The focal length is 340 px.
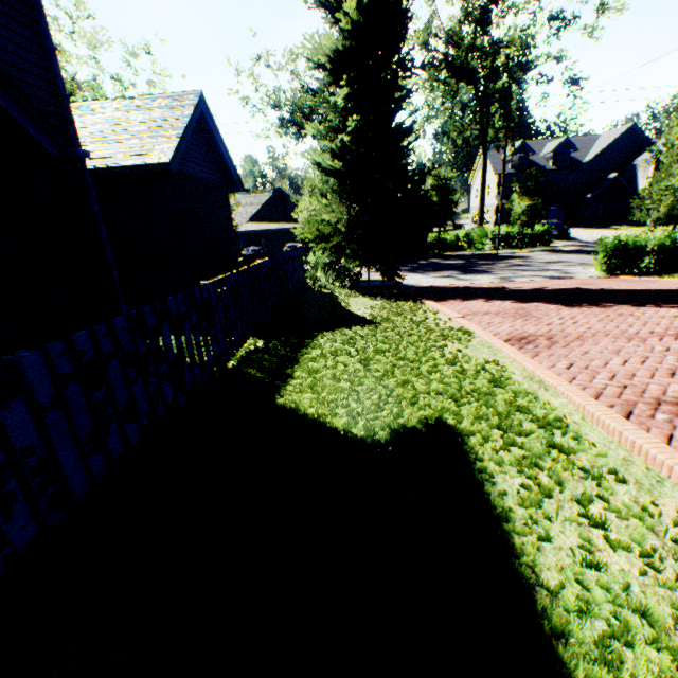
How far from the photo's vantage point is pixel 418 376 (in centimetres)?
436

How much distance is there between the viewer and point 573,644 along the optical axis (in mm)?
1567

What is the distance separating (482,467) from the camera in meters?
2.71

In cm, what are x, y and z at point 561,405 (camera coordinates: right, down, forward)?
(250, 74, 380)

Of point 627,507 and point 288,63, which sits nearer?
point 627,507

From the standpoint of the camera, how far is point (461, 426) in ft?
10.5

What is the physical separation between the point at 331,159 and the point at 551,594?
15.3 meters

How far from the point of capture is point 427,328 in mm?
7336

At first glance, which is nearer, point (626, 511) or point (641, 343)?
point (626, 511)

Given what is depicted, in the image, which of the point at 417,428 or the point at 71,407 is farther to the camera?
the point at 417,428

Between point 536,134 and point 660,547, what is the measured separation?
93714 millimetres

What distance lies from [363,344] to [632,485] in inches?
154

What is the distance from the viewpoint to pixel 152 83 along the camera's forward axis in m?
30.9

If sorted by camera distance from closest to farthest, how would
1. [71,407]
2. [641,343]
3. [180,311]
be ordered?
[71,407] < [180,311] < [641,343]

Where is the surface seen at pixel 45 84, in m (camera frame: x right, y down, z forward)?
(-4.83, -4.18, 5.57)

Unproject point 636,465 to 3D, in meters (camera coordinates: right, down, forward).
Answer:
(2.50, 1.07, 2.86)

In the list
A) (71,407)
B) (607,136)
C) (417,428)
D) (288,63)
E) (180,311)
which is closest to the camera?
(71,407)

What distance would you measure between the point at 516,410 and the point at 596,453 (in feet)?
2.69

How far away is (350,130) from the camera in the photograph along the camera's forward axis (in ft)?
39.8

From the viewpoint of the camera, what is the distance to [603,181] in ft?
133

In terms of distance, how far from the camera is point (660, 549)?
6.82 feet

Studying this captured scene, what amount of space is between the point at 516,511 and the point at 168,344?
11.1ft

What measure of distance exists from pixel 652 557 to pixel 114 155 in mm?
11459
